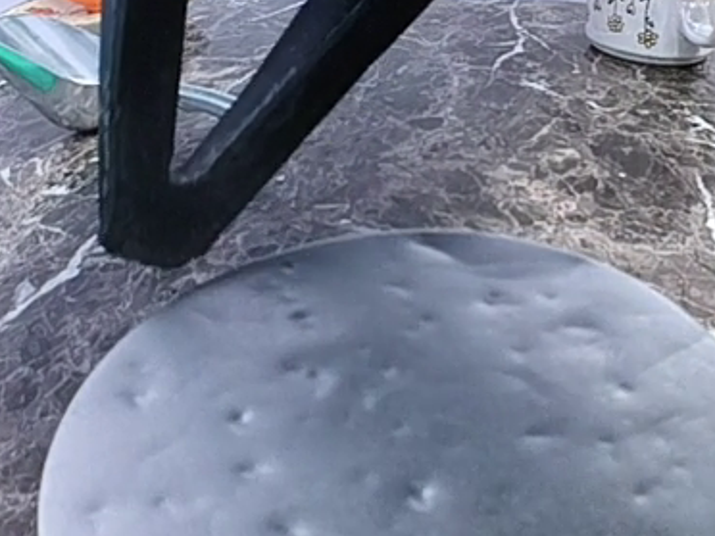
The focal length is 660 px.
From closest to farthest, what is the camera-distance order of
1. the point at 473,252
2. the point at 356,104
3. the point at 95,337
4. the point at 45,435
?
the point at 473,252 < the point at 45,435 < the point at 95,337 < the point at 356,104

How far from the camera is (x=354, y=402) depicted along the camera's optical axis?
72 millimetres

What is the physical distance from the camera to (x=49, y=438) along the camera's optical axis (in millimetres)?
151

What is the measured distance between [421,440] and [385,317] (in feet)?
0.066

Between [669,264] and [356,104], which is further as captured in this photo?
[356,104]

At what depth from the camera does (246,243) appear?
0.723ft

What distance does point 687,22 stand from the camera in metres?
0.325

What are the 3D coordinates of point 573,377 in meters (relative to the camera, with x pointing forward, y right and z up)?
(0.072, 0.024, -0.013)

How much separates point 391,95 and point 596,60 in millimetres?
136

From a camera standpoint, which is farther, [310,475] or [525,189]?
[525,189]

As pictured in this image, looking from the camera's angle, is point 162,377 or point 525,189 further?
point 525,189

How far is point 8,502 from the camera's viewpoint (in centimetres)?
13.5

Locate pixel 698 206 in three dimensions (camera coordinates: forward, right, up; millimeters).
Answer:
(221, 126, 21)

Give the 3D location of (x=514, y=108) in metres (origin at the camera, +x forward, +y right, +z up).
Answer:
(0.302, 0.075, 0.076)

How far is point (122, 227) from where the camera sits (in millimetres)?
93

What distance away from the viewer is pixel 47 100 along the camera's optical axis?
0.294 metres

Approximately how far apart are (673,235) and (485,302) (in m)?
0.154

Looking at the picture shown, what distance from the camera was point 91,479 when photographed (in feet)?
0.213

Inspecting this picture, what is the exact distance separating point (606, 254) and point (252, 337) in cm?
15.3

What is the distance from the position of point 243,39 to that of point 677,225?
34.7cm

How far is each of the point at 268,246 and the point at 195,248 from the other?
116 millimetres

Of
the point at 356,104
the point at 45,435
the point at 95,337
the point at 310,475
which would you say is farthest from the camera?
the point at 356,104

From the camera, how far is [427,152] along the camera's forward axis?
0.878ft
